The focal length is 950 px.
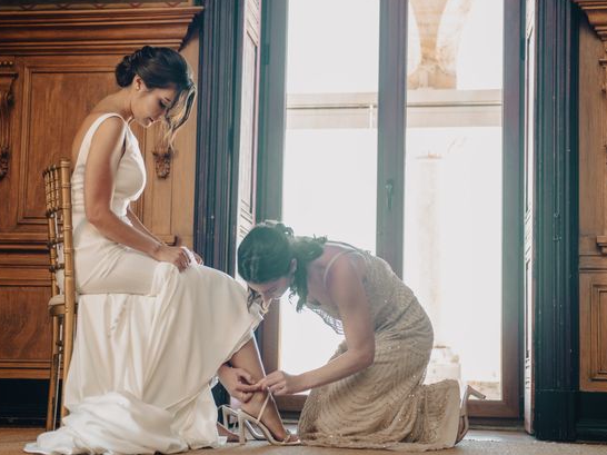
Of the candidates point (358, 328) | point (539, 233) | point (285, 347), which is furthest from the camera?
point (285, 347)

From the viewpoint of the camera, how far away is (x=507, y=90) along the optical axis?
15.7 feet

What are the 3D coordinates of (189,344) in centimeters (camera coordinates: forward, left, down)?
(305, 37, 37)

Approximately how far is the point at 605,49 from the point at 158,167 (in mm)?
2120

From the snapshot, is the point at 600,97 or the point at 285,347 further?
the point at 285,347

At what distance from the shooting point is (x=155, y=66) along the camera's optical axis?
3.25m

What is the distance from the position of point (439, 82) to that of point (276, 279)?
5158mm

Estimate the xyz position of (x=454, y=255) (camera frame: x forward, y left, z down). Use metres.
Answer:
(7.65, -1.20, 0.22)

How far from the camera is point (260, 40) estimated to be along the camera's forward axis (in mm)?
4958

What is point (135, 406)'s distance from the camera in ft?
9.27

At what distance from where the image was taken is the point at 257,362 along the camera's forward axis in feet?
10.4

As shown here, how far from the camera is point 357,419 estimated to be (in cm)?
321

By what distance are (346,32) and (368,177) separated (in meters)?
0.85

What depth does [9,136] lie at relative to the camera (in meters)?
4.60

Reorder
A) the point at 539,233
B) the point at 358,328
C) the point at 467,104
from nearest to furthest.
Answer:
1. the point at 358,328
2. the point at 539,233
3. the point at 467,104

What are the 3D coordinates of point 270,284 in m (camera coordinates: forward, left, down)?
(3.02, 0.10, 0.18)

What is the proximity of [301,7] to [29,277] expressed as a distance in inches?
81.3

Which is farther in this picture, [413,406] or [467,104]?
[467,104]

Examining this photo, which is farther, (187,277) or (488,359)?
(488,359)

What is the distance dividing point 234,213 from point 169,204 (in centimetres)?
33

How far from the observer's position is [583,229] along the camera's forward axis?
4.26 m

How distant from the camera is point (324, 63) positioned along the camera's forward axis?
5464 millimetres

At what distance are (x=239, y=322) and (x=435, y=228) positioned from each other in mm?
5472
